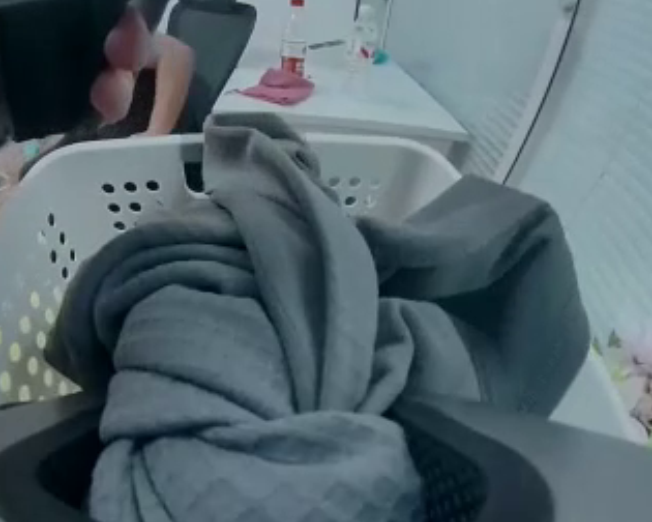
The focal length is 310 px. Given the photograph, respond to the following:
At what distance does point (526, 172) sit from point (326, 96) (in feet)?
1.649

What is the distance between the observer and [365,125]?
711mm

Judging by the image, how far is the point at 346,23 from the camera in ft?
6.310

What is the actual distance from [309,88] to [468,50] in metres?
0.429

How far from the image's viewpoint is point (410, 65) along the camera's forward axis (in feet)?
3.435

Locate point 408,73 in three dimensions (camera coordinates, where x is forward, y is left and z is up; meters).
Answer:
(1.069, -0.337, 0.689)

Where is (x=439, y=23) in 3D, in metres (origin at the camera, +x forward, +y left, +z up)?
(0.808, -0.383, 0.705)

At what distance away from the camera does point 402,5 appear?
3.479ft

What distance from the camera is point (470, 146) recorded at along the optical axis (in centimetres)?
73.9

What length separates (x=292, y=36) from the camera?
2.144 feet

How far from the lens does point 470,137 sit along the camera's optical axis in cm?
73.5

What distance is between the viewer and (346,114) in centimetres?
70.0

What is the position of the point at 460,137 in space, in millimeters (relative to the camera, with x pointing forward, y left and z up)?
(748, -347, 299)

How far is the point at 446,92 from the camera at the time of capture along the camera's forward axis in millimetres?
832
